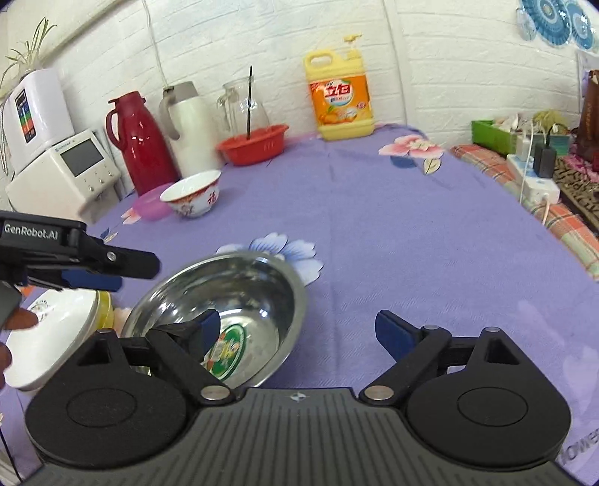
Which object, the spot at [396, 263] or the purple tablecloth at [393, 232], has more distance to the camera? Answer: The purple tablecloth at [393, 232].
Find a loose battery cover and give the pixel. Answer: Not in this picture.
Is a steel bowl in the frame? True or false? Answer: True.
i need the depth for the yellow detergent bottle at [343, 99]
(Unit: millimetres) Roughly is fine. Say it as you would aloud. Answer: Six hundred five millimetres.
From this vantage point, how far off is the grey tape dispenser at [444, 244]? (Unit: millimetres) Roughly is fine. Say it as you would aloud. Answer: Not in this picture.
